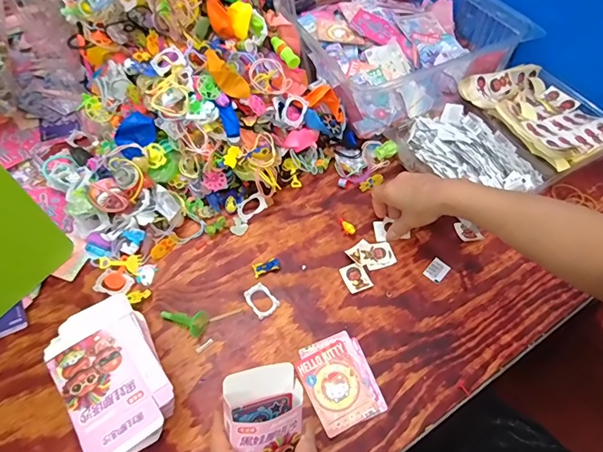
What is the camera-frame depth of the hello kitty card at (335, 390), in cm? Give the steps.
Edges: (320, 340), (357, 423)
True size across the line of sight ≈ 10.3 cm
Apparent size = √((357 − 320)² + (423 − 340)²) = 91 px
Focal length ≈ 420 px
Depth = focal length × true size / apparent size = 420 × 10.3 / 91 = 47.5 cm
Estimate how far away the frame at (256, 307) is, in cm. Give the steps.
Edges: (249, 288), (272, 314)
True size across the line of sight ≈ 4.3 cm
Apparent size = √((272 − 249)² + (314 − 288)²) = 35 px
Depth = focal length × true size / apparent size = 420 × 4.3 / 35 = 51.6 cm
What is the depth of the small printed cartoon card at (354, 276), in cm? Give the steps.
Edges: (348, 265), (363, 291)
True size across the line of sight ≈ 3.9 cm
Apparent size = √((363 − 348)² + (291 − 265)²) = 30 px
Depth = focal length × true size / apparent size = 420 × 3.9 / 30 = 54.6 cm
